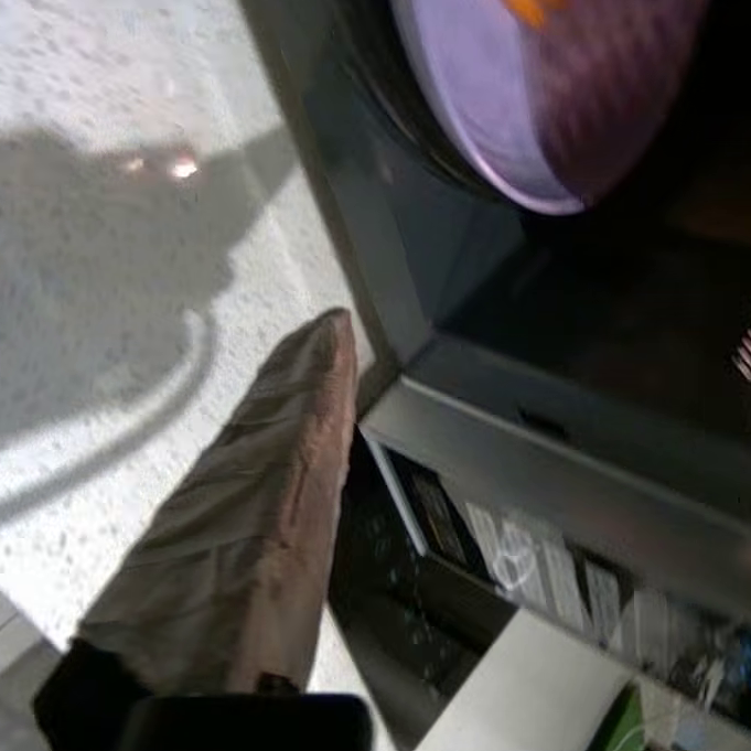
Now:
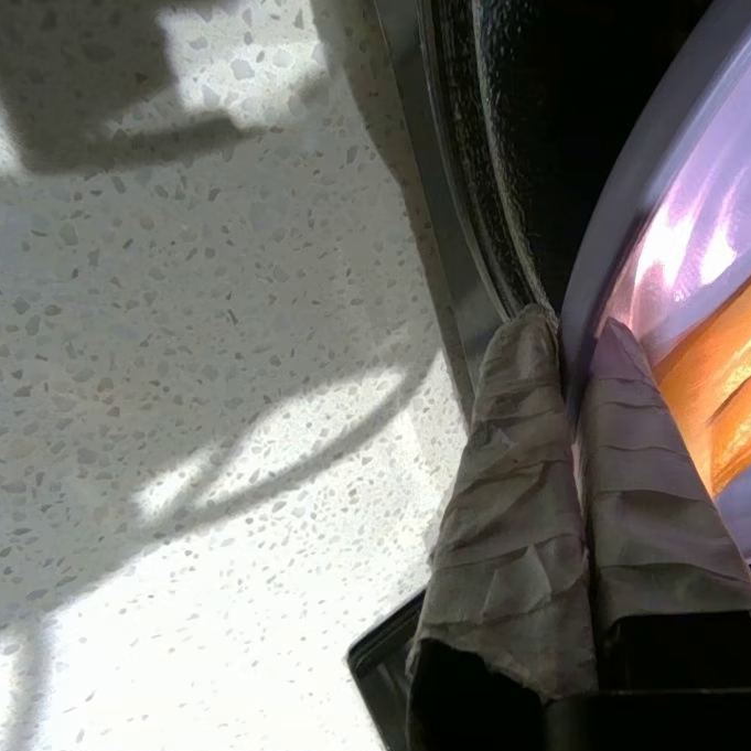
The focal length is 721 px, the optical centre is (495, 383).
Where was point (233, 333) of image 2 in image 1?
[150, 178]
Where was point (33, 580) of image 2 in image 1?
[15, 380]
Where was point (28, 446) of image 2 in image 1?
[4, 256]
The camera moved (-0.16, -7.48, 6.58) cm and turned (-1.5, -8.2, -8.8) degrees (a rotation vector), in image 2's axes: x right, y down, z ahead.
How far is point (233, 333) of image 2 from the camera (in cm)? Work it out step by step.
Same point in image 1: (150, 178)
Lens distortion: small
Without the rotation = (150, 178) rotated by (1.5, 8.2, 8.8) degrees = (301, 128)
Parallax in y = 128 - 333 = -205 px
Pixels from centre = 128 - 383 = -255 px
Depth = (focal length * move down - pixels from centre * move ahead) / parallax = (721 * (-7.48) - (-255) * 6.58) / (-205) = (-5393.08 - (-1677.9)) / (-205) = -3715.18 / (-205) = 18.1 cm
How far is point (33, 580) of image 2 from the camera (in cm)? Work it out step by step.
Same point in image 1: (15, 380)
Lens distortion: small
Without the rotation = (15, 380) rotated by (1.5, 8.2, 8.8) degrees = (158, 302)
Parallax in y = 302 - 580 = -278 px
Pixels from centre = 302 - 383 = -81 px
Depth = (focal length * move down - pixels from centre * move ahead) / parallax = (721 * (-7.48) - (-81) * 6.58) / (-278) = (-5393.08 - (-532.98)) / (-278) = -4860.1 / (-278) = 17.5 cm
